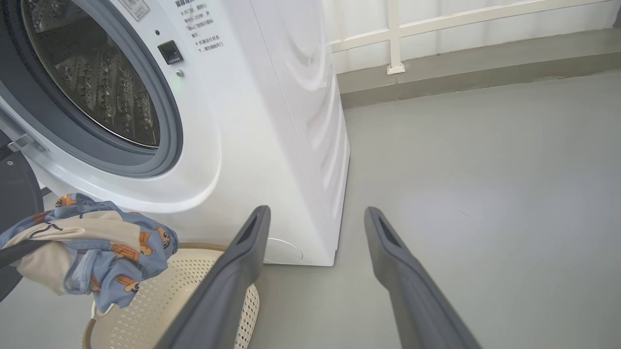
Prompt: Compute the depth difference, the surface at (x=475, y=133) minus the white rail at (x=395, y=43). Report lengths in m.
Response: -0.227 m.

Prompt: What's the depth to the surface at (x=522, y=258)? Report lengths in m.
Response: 0.402 m.

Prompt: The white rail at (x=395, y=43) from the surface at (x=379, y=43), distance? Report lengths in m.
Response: 0.078 m.

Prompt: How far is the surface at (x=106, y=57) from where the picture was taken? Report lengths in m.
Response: 0.498 m.

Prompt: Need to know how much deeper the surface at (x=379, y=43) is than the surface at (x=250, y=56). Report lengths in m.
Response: 0.728 m.

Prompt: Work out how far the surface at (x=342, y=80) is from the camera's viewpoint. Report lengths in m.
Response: 1.045 m.

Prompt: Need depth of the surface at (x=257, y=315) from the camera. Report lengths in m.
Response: 0.464 m.

